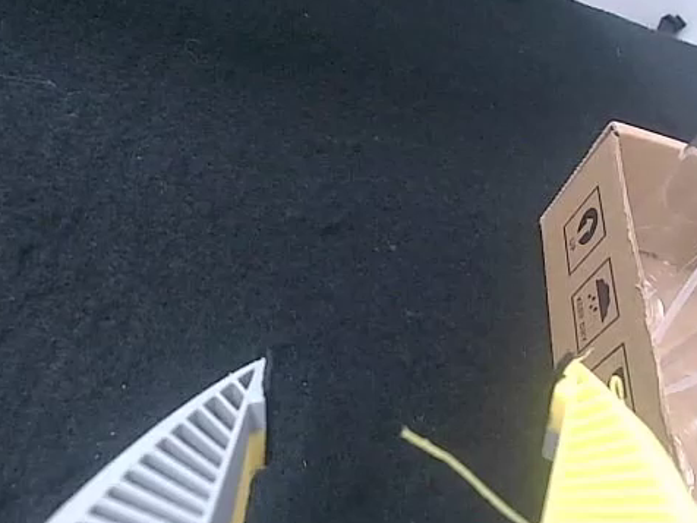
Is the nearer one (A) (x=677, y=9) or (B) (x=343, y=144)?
(B) (x=343, y=144)

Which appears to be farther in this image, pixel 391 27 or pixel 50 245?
pixel 391 27

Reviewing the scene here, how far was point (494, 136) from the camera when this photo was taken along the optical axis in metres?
0.300

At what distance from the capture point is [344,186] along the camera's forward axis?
25.7 cm

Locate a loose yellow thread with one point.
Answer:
(469, 475)

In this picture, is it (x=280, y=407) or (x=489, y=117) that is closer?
(x=280, y=407)

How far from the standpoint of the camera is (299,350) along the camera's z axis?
0.682 ft

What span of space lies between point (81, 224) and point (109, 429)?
7.2 cm

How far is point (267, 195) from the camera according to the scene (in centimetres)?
24.4

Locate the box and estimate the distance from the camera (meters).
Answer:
[599, 280], 0.210 meters

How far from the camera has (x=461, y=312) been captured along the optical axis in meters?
0.234

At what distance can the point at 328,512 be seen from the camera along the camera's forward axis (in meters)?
0.179

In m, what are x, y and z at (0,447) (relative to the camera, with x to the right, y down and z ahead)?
(-0.088, 0.047, 0.169)

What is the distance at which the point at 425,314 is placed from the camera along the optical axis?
0.751 feet

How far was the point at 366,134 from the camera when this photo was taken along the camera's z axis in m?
0.279

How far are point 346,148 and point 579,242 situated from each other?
3.85 inches

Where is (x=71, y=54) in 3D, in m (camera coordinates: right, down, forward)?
(-0.109, -0.081, 0.264)

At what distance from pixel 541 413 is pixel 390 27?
0.680 feet

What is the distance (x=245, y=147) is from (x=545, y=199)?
0.127 meters
